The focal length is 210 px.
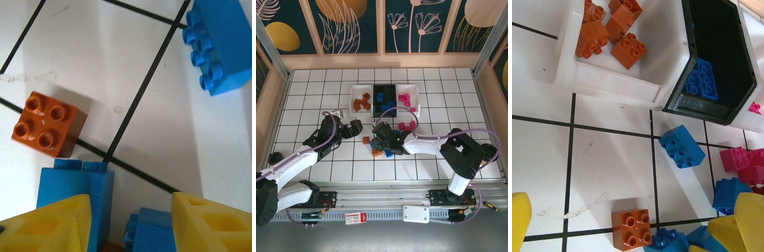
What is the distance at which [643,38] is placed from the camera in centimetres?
28.4

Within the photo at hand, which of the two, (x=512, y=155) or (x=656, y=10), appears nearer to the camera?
(x=512, y=155)

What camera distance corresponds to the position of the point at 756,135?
389 millimetres

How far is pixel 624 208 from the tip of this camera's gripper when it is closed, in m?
0.128

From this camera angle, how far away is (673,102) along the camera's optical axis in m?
0.238

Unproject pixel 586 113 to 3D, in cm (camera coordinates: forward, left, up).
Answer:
(22.1, 5.5, 1.3)

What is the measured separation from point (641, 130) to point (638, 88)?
0.058 metres

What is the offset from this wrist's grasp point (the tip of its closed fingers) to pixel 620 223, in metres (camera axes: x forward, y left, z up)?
(0.093, 0.013, -0.054)

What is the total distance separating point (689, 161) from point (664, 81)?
9.9 centimetres

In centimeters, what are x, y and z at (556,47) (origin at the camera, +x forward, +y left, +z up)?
(22.4, 9.0, 8.7)

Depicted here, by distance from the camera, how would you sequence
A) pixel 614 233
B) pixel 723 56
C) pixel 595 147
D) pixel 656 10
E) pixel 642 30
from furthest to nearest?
pixel 723 56, pixel 642 30, pixel 656 10, pixel 595 147, pixel 614 233

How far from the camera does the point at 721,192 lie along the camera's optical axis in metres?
0.280

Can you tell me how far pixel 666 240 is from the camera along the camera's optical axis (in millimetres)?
199

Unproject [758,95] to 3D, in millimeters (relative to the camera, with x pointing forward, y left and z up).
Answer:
(388, -221, 55)

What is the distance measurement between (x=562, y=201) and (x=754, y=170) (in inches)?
10.50

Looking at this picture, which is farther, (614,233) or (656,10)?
(656,10)

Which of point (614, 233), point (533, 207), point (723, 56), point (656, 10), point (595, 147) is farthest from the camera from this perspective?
point (723, 56)

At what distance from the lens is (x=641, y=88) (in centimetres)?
21.7

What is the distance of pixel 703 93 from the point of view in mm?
301

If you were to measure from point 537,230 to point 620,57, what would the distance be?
204 mm

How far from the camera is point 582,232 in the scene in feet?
0.602

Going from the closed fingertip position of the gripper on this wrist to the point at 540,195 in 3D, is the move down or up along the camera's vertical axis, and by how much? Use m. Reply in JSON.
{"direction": "down", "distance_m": 0.025}

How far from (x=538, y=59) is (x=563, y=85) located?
5.6 cm

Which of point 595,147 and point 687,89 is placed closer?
point 595,147

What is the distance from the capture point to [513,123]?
0.179 m

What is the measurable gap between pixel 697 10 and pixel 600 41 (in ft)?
0.576

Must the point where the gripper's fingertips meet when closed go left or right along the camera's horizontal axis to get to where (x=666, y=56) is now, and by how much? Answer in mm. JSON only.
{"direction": "right", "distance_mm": 34}
